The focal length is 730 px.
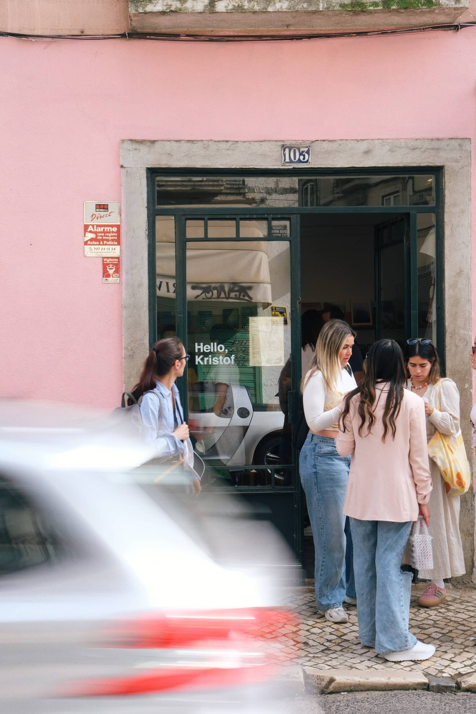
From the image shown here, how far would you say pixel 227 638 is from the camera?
6.65 feet

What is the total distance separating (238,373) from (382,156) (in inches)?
83.4

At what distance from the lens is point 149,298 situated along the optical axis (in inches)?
232

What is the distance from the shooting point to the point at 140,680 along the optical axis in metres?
1.89

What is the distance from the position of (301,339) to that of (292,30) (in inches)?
98.3

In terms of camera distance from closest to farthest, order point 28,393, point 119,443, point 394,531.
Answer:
point 119,443 < point 394,531 < point 28,393

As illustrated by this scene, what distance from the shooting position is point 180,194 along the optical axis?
5.98 meters

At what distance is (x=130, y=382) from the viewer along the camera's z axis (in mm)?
5812

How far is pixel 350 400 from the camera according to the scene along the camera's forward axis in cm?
438

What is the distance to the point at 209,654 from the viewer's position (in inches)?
78.0

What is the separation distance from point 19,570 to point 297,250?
4457mm

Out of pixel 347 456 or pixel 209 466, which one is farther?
pixel 209 466

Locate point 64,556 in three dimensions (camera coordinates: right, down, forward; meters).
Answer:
(-0.47, 0.54, 1.97)

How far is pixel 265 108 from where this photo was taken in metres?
5.86

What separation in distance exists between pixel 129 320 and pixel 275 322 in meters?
1.21

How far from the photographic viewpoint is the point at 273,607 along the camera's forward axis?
2.72 m

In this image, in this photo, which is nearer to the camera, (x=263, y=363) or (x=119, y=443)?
(x=119, y=443)

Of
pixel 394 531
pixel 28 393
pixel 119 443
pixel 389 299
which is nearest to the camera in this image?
pixel 119 443

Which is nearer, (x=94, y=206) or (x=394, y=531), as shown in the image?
(x=394, y=531)

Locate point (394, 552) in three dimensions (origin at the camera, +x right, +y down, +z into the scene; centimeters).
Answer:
(93, 115, 430)

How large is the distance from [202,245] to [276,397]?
1.40 metres

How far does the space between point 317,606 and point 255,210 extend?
122 inches

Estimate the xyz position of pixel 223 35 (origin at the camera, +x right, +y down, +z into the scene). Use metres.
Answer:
(-0.11, -2.58, 5.85)
